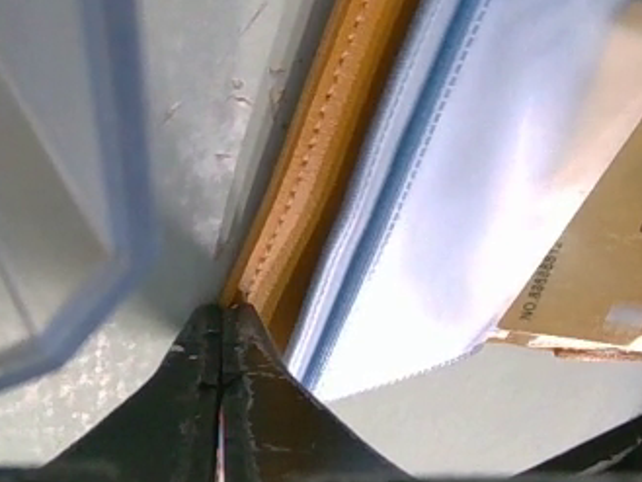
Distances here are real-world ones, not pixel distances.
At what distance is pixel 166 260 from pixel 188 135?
0.079 feet

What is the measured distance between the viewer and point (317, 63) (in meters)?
0.120

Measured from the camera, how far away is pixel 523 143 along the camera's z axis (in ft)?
0.486

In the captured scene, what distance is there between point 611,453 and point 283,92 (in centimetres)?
28.0

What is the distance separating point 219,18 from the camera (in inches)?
4.20

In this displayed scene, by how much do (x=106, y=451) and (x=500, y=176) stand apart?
0.093 meters

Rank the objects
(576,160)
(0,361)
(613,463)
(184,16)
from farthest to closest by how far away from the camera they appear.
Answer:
1. (613,463)
2. (576,160)
3. (0,361)
4. (184,16)

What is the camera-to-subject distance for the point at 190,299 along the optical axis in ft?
0.466

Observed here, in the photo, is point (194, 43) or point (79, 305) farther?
point (79, 305)

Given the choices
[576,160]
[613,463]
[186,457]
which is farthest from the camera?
[613,463]

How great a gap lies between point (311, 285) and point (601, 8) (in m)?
0.065

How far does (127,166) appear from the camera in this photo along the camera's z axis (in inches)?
4.51

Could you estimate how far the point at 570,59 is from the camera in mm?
140

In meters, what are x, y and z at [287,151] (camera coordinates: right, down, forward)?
(-0.005, -0.014, 0.128)

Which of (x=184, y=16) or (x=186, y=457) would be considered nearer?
(x=186, y=457)

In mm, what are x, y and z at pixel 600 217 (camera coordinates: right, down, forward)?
(55, -5, 174)

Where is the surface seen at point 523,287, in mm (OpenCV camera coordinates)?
(42, 10, 183)

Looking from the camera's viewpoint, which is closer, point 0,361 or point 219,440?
point 219,440

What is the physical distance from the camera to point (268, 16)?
11.1 centimetres

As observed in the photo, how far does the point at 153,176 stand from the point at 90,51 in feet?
0.079

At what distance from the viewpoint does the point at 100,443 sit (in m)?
0.084

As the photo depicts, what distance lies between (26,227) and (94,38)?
0.096 feet

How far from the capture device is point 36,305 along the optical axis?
0.123 m
